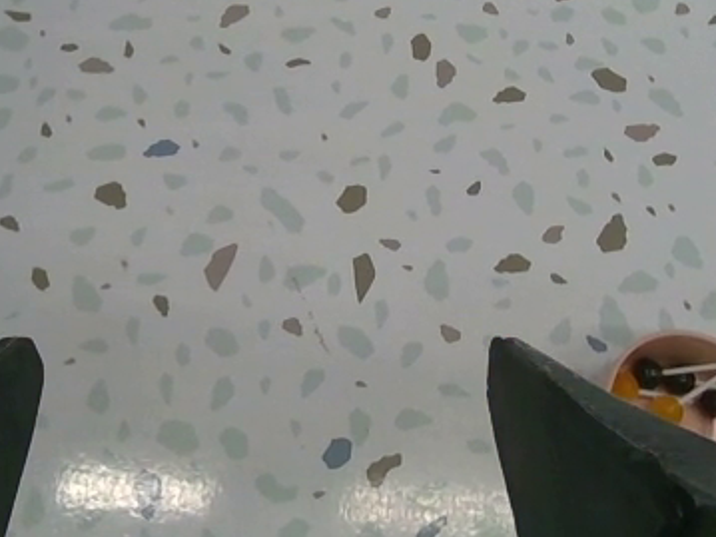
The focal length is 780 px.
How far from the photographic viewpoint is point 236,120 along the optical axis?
0.437 m

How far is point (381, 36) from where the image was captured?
46.7 cm

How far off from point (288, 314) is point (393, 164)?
10.5cm

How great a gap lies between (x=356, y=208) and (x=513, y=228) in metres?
0.085

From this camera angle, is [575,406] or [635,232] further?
[635,232]

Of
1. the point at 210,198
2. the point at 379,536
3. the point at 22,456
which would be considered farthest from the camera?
the point at 210,198

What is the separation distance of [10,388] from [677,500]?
103 millimetres

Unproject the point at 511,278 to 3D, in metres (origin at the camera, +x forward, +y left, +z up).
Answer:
(0.409, -0.079, -0.005)

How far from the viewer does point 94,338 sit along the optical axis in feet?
1.250

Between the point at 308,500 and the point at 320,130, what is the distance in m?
0.199

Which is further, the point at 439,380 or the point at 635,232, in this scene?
the point at 635,232

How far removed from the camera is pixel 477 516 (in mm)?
362

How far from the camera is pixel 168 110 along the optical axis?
1.431 feet

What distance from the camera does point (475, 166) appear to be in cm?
43.4

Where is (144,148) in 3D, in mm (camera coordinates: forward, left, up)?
(425, 119, 67)

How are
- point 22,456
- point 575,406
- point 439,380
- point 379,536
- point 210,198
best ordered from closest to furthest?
point 575,406 < point 22,456 < point 379,536 < point 439,380 < point 210,198

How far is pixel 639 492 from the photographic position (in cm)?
8.8

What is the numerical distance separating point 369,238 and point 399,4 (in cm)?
16.2

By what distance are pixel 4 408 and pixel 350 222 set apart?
29.8cm

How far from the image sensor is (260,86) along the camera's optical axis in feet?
1.465

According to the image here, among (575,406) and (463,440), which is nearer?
(575,406)

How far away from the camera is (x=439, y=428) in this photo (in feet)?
1.234

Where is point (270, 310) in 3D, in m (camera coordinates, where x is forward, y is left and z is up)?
(0.393, 0.045, -0.021)
